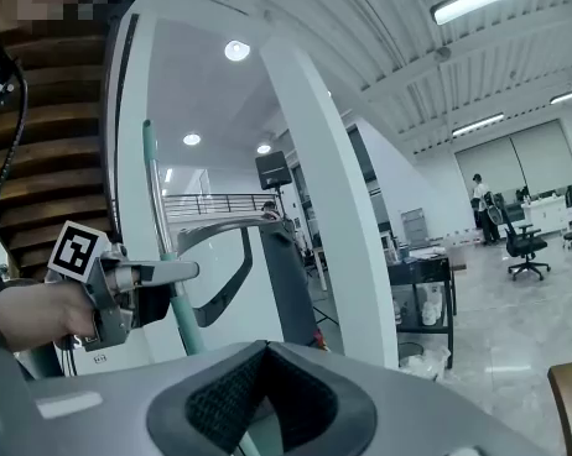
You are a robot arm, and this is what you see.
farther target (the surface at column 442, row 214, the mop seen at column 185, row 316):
The surface at column 442, row 214
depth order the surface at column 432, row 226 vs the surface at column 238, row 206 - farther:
The surface at column 238, row 206
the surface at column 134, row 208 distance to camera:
1.4 feet
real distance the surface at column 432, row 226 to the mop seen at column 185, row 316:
20.5 feet
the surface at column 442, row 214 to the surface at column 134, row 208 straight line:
20.7 feet
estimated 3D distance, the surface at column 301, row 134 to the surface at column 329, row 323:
5.9 feet
